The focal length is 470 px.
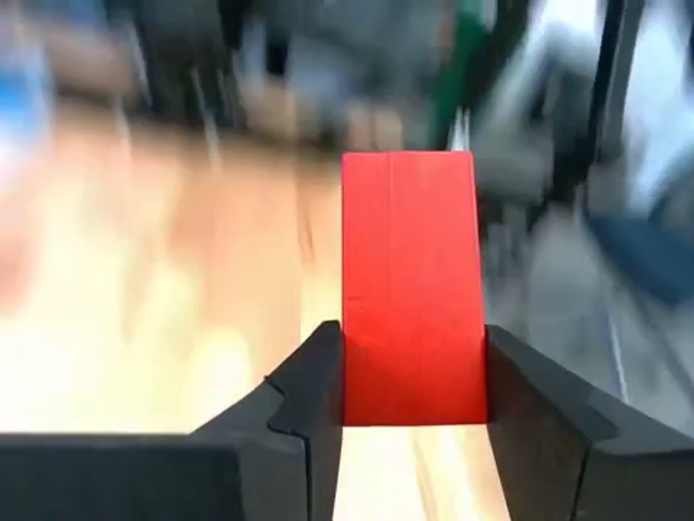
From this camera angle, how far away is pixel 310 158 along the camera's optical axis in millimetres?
744

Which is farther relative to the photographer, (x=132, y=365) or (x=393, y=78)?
(x=393, y=78)

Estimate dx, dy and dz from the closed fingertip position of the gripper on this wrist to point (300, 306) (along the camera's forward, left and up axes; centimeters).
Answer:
(39.9, 6.6, -2.9)

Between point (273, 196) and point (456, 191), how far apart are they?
0.56 meters

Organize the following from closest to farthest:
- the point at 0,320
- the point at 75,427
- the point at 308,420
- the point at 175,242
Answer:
1. the point at 308,420
2. the point at 75,427
3. the point at 0,320
4. the point at 175,242

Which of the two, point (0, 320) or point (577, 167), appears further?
point (577, 167)

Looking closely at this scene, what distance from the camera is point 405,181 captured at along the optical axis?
0.347 feet

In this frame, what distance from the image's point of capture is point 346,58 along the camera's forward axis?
967mm

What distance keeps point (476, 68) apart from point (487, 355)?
0.57 m

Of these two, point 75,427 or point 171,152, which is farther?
point 171,152

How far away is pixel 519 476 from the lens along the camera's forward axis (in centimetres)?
7.8

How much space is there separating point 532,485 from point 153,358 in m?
0.39

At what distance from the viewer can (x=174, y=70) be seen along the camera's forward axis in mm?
594

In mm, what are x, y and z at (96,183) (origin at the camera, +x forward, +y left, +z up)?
(555, 289, 89)

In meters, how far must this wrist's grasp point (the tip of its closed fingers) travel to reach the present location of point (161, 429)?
0.32

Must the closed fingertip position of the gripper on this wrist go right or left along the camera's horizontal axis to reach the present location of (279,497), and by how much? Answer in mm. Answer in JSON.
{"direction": "left", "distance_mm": 24}

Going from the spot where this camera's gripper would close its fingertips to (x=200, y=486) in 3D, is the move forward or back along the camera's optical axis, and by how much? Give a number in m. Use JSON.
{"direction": "back", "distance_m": 0.073}

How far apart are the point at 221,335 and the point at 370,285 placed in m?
0.38

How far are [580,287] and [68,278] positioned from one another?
1.45 meters

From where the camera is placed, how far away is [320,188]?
0.69 metres

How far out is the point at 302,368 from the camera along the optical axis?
3.16 inches

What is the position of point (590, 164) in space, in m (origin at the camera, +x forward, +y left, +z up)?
(0.702, -0.378, 0.149)

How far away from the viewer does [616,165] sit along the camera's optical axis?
0.70 metres

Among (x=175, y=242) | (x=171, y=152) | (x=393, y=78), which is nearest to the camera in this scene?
(x=175, y=242)

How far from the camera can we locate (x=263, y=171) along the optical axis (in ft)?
2.23

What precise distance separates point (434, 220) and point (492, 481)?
1.306 feet

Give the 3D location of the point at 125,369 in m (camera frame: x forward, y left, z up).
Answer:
(0.395, 0.183, -0.090)
